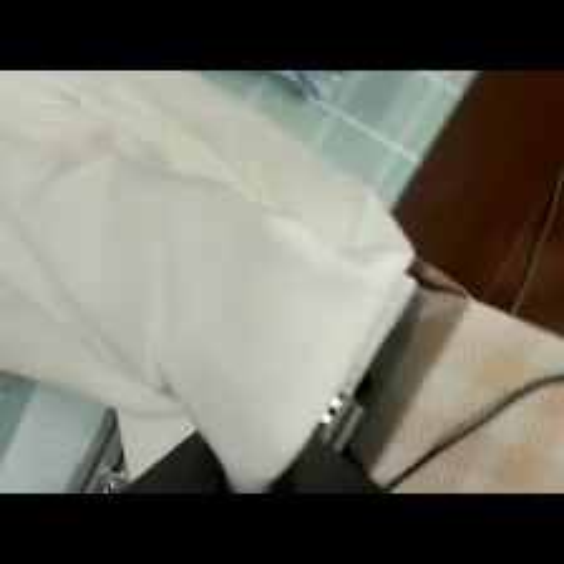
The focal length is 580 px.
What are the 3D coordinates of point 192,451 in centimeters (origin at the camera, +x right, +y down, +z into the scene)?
(-1.4, 3.7, 15.6)

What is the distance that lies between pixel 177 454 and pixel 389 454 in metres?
0.351

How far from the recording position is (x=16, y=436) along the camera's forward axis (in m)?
0.398

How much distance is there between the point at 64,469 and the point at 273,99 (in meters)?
0.295

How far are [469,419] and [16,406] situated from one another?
13.90 inches

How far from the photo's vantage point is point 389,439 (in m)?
0.468

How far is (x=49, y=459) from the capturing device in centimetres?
40.7

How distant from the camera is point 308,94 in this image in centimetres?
39.2

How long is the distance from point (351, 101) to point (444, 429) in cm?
26.9

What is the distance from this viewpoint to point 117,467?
42.0 cm

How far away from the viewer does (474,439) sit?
0.484 m

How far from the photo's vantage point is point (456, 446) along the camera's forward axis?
48.1cm

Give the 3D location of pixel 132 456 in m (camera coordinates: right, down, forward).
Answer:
(-0.079, 0.101, 0.405)

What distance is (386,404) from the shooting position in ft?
1.550

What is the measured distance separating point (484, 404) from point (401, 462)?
8.5 cm

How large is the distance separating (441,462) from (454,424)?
0.111 ft

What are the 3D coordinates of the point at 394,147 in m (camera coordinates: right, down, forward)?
(0.107, -0.119, 0.413)

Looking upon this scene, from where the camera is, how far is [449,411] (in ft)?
1.552
